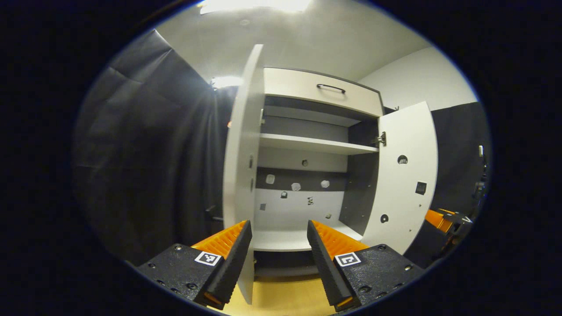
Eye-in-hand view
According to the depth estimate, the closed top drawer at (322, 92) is 42.7cm from the camera.
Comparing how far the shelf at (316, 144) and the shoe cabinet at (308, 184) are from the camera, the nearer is the shelf.
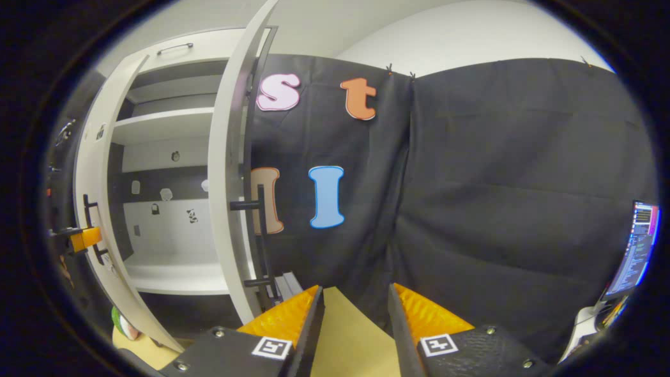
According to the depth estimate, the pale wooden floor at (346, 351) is 47.0cm from the camera.
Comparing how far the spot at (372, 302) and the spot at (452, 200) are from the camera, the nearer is the spot at (452, 200).
